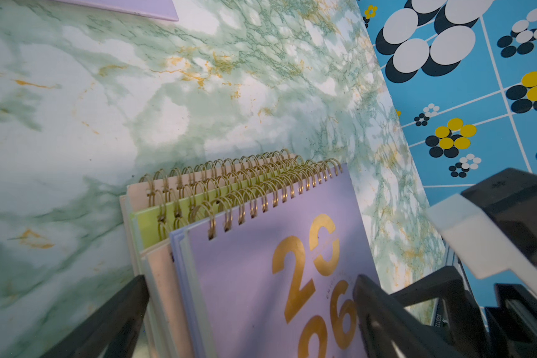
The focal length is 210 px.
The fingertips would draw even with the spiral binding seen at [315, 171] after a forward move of 3.0 in.
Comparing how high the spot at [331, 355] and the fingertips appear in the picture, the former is lower.
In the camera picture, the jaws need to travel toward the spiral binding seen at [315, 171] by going up.
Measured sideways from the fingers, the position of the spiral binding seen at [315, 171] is 2.0 in right.
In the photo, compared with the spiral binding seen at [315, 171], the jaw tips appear lower.
